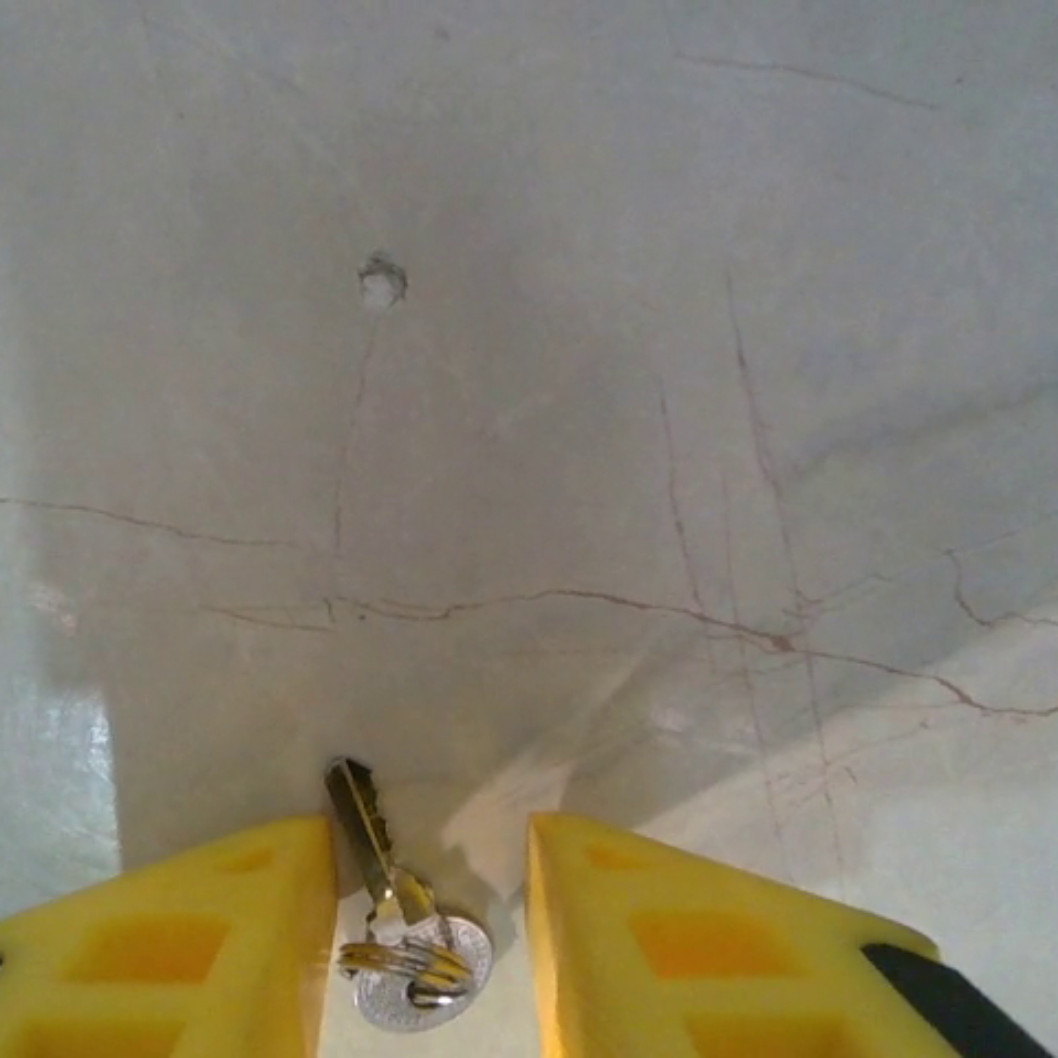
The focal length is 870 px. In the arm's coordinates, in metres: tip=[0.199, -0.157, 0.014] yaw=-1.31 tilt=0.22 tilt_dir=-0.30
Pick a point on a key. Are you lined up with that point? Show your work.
Key: pixel (362, 827)
Spot straight below the gripper: (428, 854)
Offset right in the picture ≈ -0.007 m
Offset up in the picture ≈ 0.004 m
Picture right, in the arm's axes = (cos(yaw), sin(yaw)) = (cos(-1.31), sin(-1.31)) = (0.258, -0.966)
Picture up, in the arm's axes = (-sin(yaw), cos(yaw)) = (0.966, 0.258)
Move = offset right · picture right + offset up · picture up = -0.007 · (0.258, -0.966) + 0.004 · (0.966, 0.258) = (0.002, 0.008) m
Target = tip + move = (0.199, -0.157) + (0.002, 0.008) = (0.201, -0.149) m
Distance to move = √(0.002² + 0.008²) = 0.008 m
Lined up (within 0.02 m)? 0.008 < 0.02, so yes
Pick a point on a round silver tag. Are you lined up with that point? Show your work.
Round silver tag: pixel (391, 1003)
Spot straight below the gripper: (428, 854)
Offset right in the picture ≈ -0.004 m
Offset up in the picture ≈ -0.021 m
Picture right, in the arm's axes = (cos(yaw), sin(yaw)) = (cos(-1.31), sin(-1.31)) = (0.258, -0.966)
Picture up, in the arm's axes = (-sin(yaw), cos(yaw)) = (0.966, 0.258)
Move = offset right · picture right + offset up · picture up = -0.004 · (0.258, -0.966) + (-0.021) · (0.966, 0.258) = (-0.021, -0.002) m
Target = tip + move = (0.199, -0.157) + (-0.021, -0.002) = (0.178, -0.159) m
Distance to move = √((-0.021)² + (-0.002)²) = 0.021 m
Lined up (within 0.02 m)? 0.021 ≥ 0.02, so no
